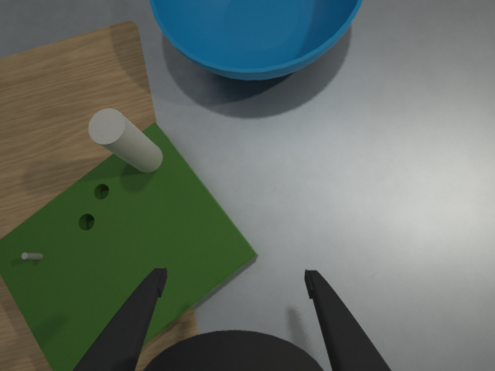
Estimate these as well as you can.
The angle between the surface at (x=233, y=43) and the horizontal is 5°.
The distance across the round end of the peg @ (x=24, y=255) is 0.2 inches.
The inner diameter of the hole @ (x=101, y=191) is 0.5 inches.
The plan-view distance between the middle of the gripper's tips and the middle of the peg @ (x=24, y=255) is 6.2 inches.
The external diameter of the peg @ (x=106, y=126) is 0.9 inches.
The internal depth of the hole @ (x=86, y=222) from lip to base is 0.5 inches.
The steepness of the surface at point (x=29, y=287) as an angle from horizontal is 0°.
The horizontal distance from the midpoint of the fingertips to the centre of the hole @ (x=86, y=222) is 5.1 inches.
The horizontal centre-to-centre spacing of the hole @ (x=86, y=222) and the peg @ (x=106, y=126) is 2.6 inches.
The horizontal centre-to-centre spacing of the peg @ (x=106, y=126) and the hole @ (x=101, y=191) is 1.7 inches.
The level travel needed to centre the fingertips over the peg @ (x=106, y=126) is 4.5 inches.
